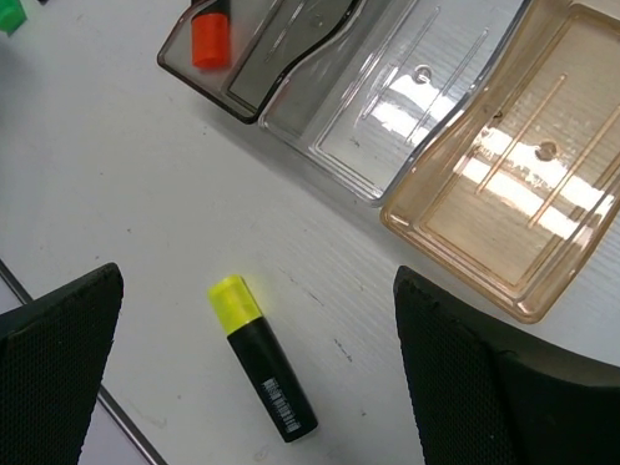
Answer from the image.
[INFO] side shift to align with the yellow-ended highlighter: Left by 0.4 in.
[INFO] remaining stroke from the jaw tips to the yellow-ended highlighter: 2.2 in.
